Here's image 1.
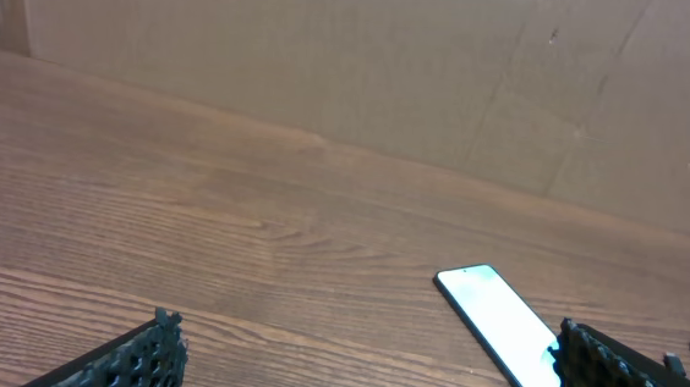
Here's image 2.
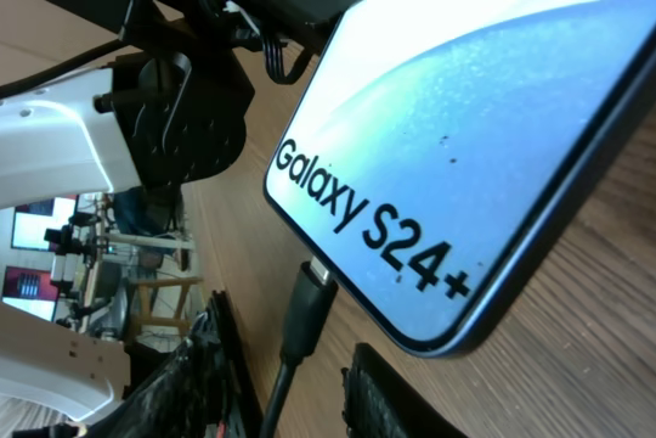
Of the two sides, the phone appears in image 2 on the right.
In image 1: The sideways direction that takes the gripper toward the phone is right.
